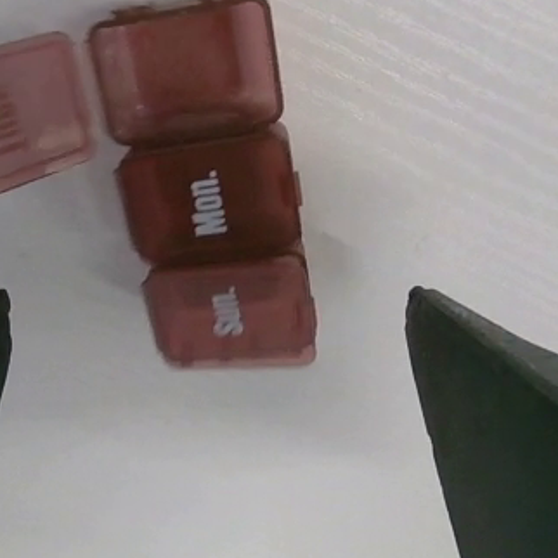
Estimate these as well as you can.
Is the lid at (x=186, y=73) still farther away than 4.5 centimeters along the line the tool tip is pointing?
nope
